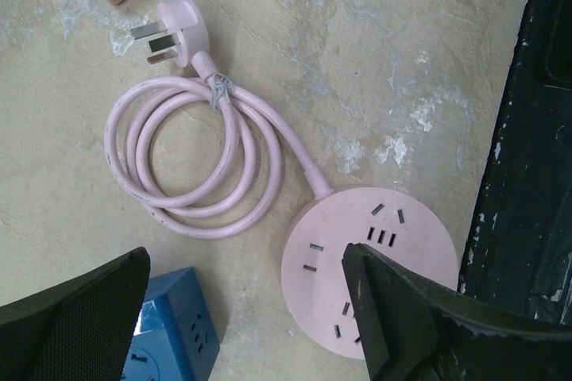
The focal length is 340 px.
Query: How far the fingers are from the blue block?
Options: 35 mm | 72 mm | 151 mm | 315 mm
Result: 72 mm
